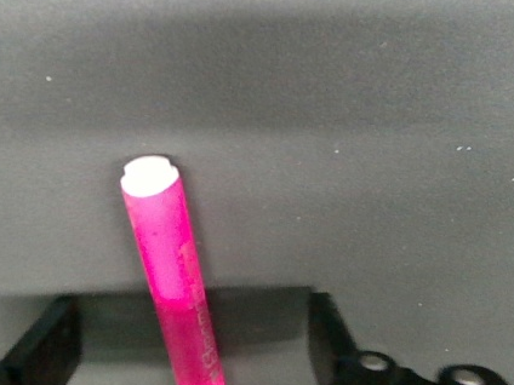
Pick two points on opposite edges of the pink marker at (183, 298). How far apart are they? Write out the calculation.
Real size ≈ 1.5 cm
Endpoints: (154, 305), (205, 293)
Size in pixels = √((205 − 154)² + (305 − 293)²) = 52 px
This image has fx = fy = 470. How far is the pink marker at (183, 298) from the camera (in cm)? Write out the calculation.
Distance = focal length × real size ÷ size in pixels = 470 × 1.5 ÷ 52 = 13.6 cm
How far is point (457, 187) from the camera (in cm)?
13.9
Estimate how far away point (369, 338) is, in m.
0.16
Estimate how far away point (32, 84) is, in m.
0.12
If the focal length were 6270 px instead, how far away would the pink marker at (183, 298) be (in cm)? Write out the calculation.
Distance = focal length × real size ÷ size in pixels = 6270 × 1.5 ÷ 52 = 180.9 cm
